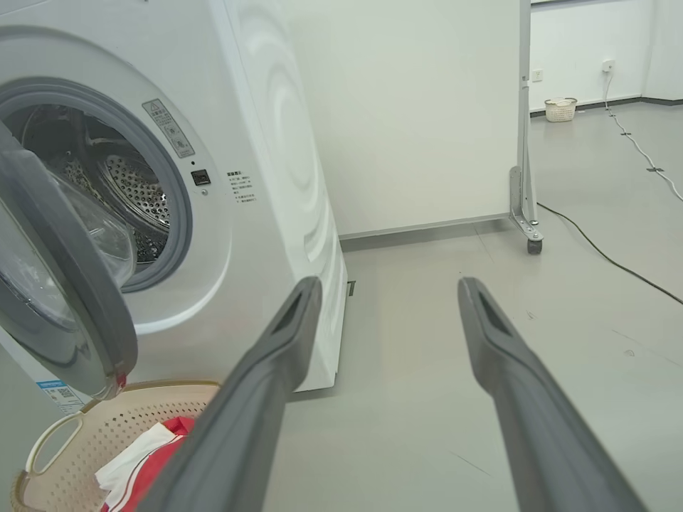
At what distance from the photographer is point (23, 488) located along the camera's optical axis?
48.8 cm

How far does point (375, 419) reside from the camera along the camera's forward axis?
0.642 meters

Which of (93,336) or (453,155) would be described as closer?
(93,336)

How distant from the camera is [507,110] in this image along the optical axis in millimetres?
994

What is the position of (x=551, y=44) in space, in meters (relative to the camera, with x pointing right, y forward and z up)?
(1.749, 2.822, 1.776)

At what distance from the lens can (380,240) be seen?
54.61 inches

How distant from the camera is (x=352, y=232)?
1254mm

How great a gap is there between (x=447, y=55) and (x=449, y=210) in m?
0.455

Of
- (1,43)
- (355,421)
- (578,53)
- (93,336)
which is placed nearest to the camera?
(93,336)

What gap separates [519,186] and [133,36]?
41.40 inches

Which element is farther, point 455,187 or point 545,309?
point 455,187

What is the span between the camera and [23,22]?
0.459m

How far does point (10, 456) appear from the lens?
0.765 meters

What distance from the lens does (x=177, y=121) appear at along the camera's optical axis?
1.672 feet

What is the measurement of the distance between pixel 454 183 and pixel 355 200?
0.334m

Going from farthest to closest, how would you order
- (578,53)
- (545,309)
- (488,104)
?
(578,53) > (488,104) > (545,309)

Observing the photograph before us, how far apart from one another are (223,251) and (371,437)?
16.53 inches

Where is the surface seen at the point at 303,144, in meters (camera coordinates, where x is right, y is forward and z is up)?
(-0.086, 0.824, 0.252)

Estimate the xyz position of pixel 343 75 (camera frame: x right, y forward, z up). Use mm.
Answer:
(8, 1027, 511)

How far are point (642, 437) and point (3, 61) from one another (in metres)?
1.053

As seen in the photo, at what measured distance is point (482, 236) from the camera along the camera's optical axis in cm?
121.6

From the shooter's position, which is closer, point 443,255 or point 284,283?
point 284,283

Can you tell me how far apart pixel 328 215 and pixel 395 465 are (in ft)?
2.159
